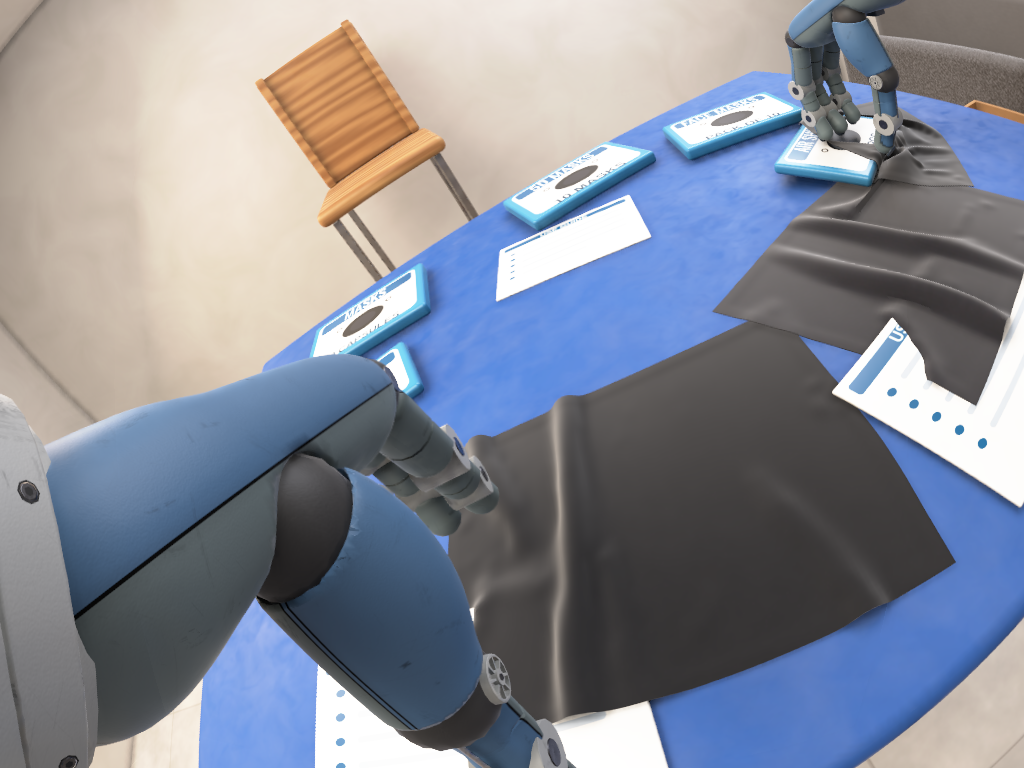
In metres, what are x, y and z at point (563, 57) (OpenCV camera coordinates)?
(0.224, -1.421, 1.881)

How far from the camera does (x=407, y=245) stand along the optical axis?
2.179 m

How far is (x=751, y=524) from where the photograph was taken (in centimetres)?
29.9

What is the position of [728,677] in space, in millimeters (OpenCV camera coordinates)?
(125, 169, 239)

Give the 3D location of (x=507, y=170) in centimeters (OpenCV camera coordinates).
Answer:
(-2.0, -94.7, 211.1)

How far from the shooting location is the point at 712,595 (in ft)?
0.918

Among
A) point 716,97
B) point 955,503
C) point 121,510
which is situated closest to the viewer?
point 121,510

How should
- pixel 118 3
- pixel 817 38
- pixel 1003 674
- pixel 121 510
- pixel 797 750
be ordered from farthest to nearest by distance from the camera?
1. pixel 118 3
2. pixel 1003 674
3. pixel 817 38
4. pixel 797 750
5. pixel 121 510

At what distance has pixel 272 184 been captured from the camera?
6.097ft

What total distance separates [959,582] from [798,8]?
10.000 ft

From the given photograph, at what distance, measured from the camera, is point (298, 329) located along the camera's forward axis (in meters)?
2.240

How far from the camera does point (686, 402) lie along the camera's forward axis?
39.9 cm

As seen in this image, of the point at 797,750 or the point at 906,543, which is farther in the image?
the point at 906,543

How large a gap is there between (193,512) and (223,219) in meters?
2.274

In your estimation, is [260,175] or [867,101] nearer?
[867,101]

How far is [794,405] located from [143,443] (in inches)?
15.26

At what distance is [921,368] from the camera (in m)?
0.293

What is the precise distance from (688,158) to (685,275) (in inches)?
12.29

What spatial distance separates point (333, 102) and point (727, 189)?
1486 mm

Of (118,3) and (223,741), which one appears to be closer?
(223,741)

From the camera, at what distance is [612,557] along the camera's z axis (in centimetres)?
33.2

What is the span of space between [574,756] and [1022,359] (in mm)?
422

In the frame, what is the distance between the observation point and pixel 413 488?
29.5 centimetres
